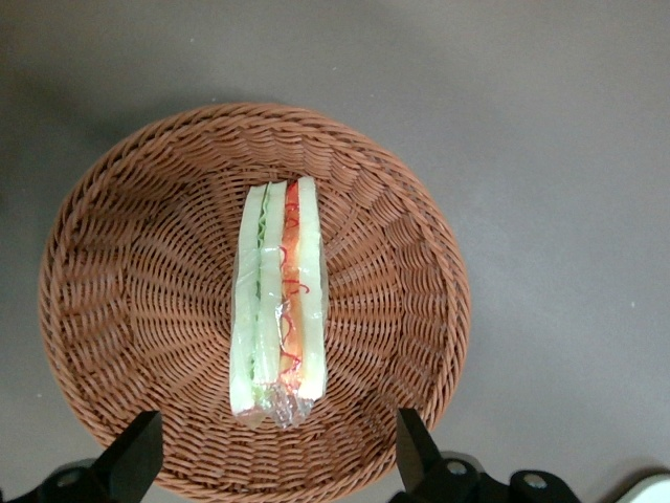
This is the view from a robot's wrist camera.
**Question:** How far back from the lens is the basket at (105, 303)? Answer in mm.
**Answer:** 303 mm

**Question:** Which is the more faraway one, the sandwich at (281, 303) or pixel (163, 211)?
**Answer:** Pixel (163, 211)

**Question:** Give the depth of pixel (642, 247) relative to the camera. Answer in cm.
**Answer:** 32.3 cm

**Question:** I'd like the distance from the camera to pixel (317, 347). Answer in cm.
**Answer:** 21.3 cm

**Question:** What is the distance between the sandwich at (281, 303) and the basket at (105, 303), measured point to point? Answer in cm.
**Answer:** 16.5 cm

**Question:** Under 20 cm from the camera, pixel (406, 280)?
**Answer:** No

